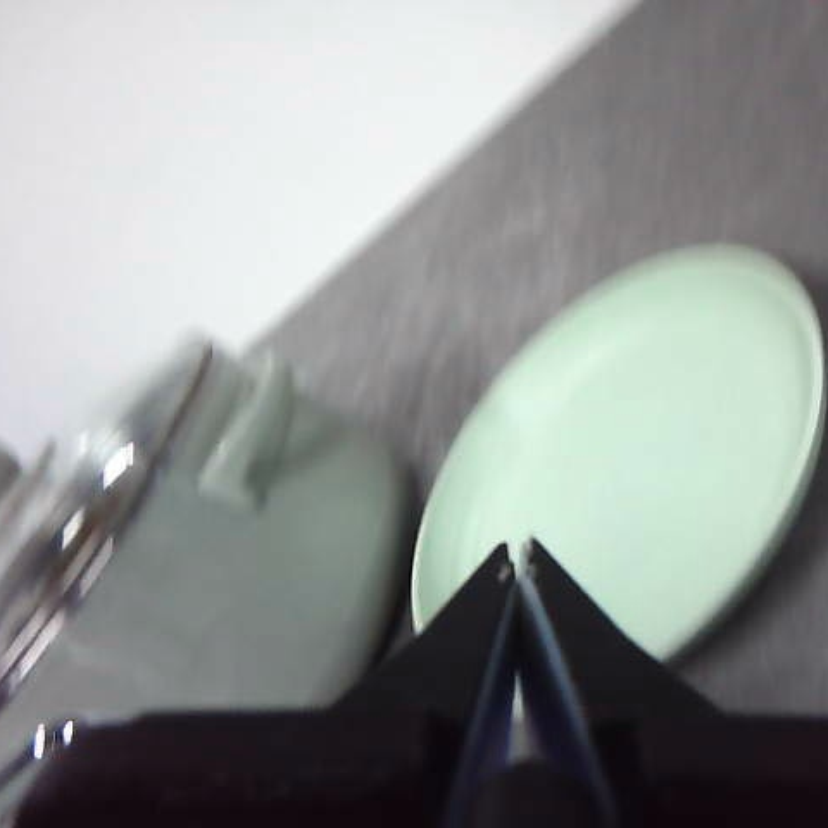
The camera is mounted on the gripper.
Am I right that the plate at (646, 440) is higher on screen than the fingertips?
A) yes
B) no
A)
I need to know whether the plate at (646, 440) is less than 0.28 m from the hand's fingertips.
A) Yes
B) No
A)
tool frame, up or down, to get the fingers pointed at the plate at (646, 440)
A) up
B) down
B)
